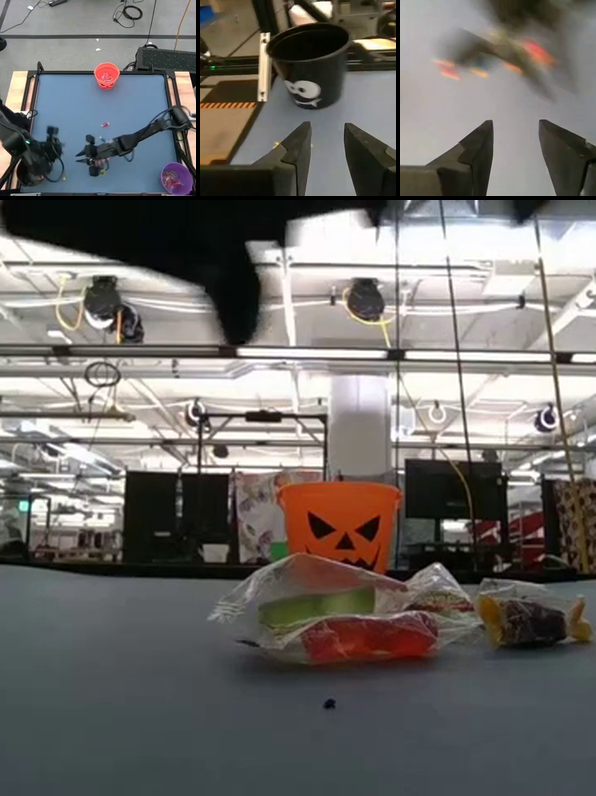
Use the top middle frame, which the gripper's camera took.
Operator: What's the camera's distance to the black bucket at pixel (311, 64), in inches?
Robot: 10.2 in.
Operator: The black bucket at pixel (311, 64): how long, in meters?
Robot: 0.168 m.
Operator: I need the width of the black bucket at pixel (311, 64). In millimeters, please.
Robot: 111 mm.
